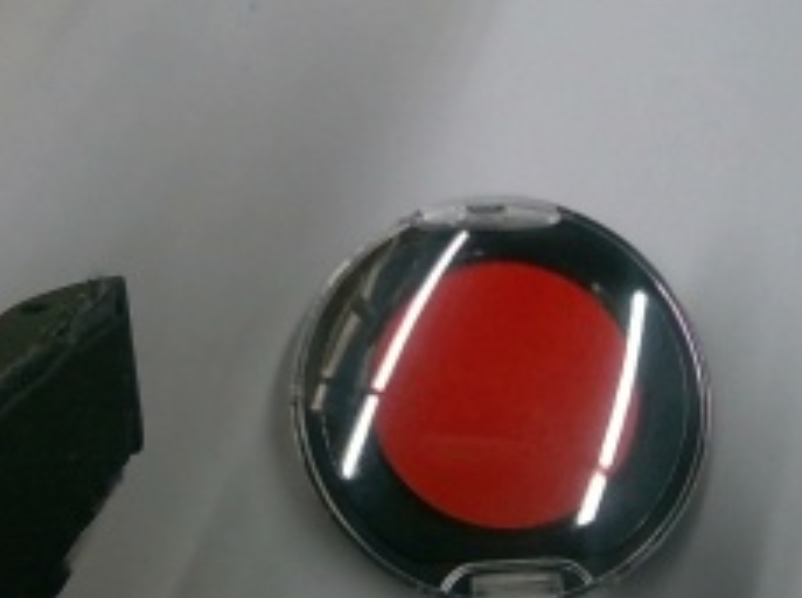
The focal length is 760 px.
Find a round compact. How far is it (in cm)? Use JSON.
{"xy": [502, 368], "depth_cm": 11.7}
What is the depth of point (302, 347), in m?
0.119
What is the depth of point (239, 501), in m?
0.118
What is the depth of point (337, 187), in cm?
13.9
